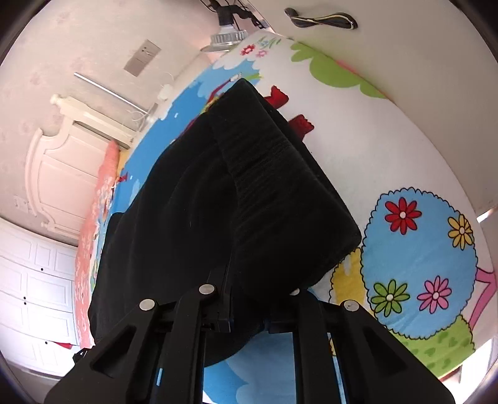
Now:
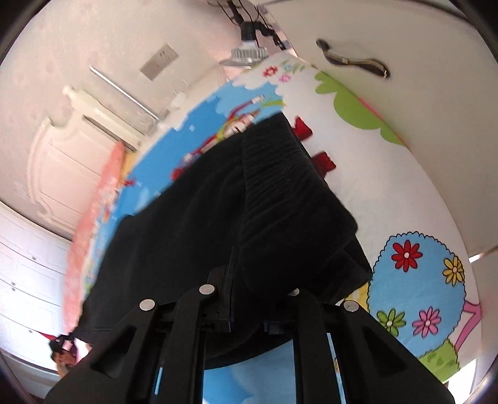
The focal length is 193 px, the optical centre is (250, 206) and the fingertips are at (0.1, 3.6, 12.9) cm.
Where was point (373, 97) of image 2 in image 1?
[347, 55]
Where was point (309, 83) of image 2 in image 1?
[285, 53]
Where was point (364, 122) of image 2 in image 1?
[341, 81]
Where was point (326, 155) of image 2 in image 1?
[304, 118]
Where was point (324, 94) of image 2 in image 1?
[300, 61]
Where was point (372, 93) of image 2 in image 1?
[346, 51]
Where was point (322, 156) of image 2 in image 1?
[299, 119]
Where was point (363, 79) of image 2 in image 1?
[335, 38]
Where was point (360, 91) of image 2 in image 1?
[335, 53]
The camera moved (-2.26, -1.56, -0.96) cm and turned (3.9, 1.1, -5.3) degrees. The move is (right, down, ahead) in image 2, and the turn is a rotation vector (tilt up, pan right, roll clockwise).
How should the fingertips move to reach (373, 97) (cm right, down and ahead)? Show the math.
Match in image 1: (347, 55)
Lens distortion: noticeable, but triangulation still works here
With the camera's turn undone = (347, 55) rotated by (-3.9, -1.1, 5.3) degrees = (350, 85)
Parallax in x = 350 - 373 = -23 px
Pixels from centre = 350 - 250 = 100 px
Depth = (focal length × move right - pixels from centre × move ahead) / parallax = (193 × (-2.26) - 100 × (-0.96)) / (-23) = (-436.18 - (-96)) / (-23) = -340.18 / (-23) = 14.8 cm
Right of the camera ≈ 12.9 cm
Down from the camera ≈ -11.5 cm
Offset = (right, down, depth) - fingertips = (12.9, -11.5, 14.8) - (0.1, 3.6, 12.9) = (12.8, -15.1, 1.9) cm
Between the fingers? no
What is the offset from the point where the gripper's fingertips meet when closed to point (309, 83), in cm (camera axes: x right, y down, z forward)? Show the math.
Match in image 1: (285, 53)
Lens distortion: noticeable, but triangulation still works here
With the camera's turn undone = (285, 53) rotated by (-3.9, -1.1, 5.3) degrees = (292, 77)
Parallax in x = 292 - 309 = -17 px
Pixels from centre = 292 - 250 = 42 px
Depth = (focal length × move right - pixels from centre × move ahead) / parallax = (193 × (-2.26) - 42 × (-0.96)) / (-17) = (-436.18 - (-40.32)) / (-17) = -395.86 / (-17) = 23.3 cm
Right of the camera ≈ 8.8 cm
Down from the camera ≈ -18.3 cm
Offset = (right, down, depth) - fingertips = (8.8, -18.3, 23.3) - (0.1, 3.6, 12.9) = (8.7, -21.9, 10.4) cm
Between the fingers? no
